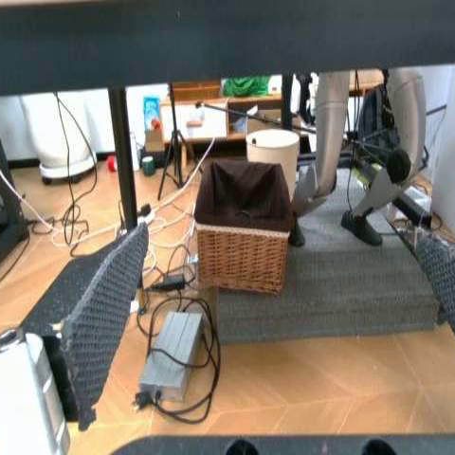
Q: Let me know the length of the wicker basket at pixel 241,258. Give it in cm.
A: Maybe 28.6 cm.
